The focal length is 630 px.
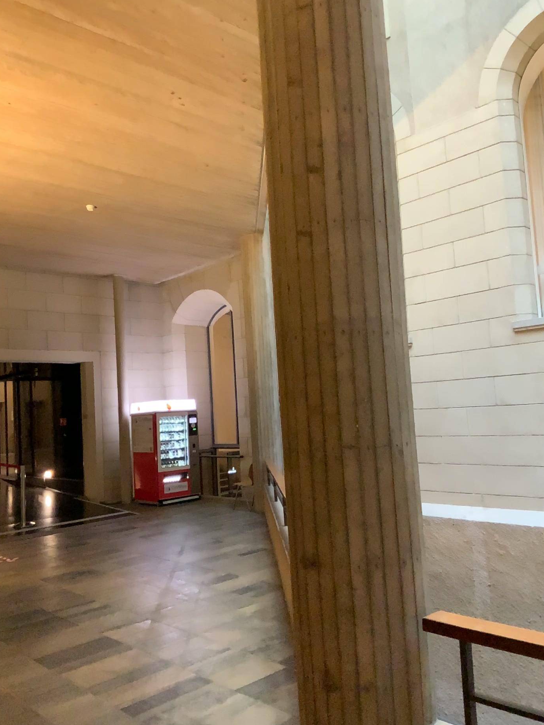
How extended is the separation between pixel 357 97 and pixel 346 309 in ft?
2.78

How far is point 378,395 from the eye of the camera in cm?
236

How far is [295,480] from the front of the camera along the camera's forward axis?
2.43 m

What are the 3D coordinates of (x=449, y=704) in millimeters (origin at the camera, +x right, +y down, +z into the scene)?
(665, 1285, 2365)

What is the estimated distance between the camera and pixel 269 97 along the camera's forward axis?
99.3 inches

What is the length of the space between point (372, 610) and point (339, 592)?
0.13m

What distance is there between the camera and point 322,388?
236cm

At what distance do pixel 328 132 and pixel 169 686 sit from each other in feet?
11.0

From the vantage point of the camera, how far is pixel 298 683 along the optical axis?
2388 mm

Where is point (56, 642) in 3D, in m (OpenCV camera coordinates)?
(-1.60, 2.09, 4.69)

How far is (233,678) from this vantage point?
396cm

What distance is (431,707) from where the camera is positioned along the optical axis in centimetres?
240

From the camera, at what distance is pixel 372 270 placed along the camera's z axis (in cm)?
239

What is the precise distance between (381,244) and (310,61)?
30.4 inches

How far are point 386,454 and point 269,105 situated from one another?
1.45 metres

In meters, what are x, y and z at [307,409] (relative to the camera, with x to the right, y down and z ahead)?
(0.14, 0.18, 2.40)

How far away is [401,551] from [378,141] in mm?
1580

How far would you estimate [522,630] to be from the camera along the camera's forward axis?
80.4 inches
